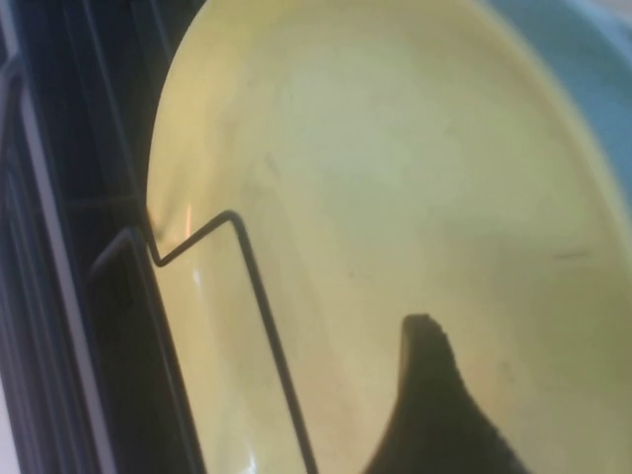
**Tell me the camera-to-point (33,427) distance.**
about 212 millimeters

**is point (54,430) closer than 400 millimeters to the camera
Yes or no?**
yes

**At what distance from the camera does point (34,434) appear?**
about 212 millimeters

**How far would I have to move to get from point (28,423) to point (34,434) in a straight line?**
about 5 millimeters

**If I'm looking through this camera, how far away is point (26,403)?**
about 213 millimeters

